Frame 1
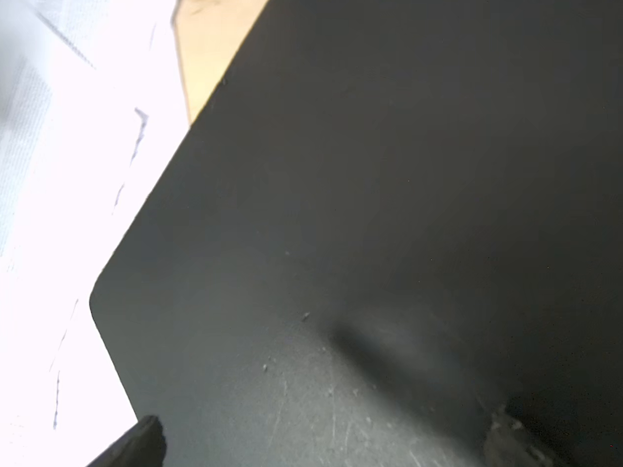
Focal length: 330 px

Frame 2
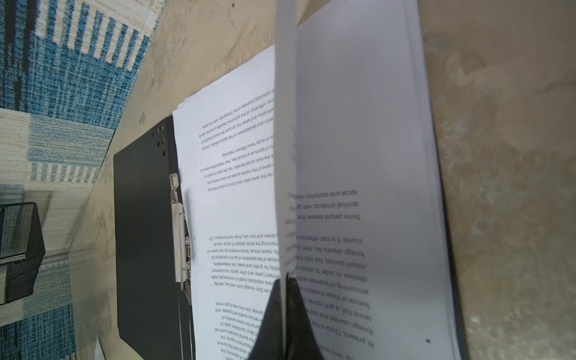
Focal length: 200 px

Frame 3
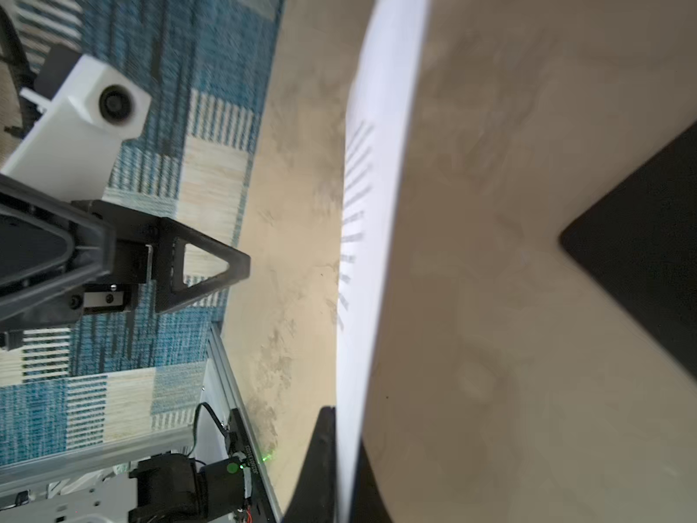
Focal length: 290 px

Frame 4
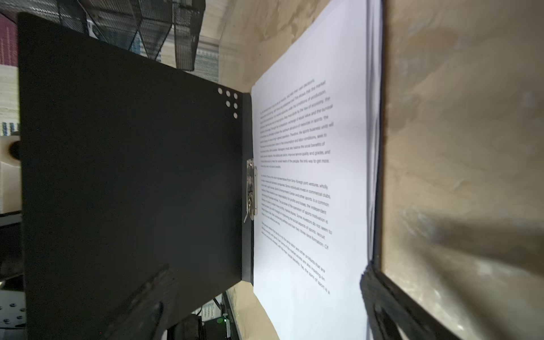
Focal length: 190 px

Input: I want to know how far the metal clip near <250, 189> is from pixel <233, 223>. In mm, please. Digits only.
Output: 59
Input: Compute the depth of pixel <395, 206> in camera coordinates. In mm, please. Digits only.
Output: 107
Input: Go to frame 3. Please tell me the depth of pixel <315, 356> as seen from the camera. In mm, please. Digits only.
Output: 325
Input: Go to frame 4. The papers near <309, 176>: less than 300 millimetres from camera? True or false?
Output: true
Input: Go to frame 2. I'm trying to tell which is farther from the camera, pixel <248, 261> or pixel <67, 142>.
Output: pixel <67, 142>
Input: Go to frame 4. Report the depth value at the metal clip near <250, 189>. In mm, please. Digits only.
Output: 314
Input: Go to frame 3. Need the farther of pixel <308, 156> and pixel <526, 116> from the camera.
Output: pixel <308, 156>
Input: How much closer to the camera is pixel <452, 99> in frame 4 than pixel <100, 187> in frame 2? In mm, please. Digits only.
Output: 370
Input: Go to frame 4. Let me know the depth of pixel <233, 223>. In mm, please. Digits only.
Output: 316
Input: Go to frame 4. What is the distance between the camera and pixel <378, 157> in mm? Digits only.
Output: 115
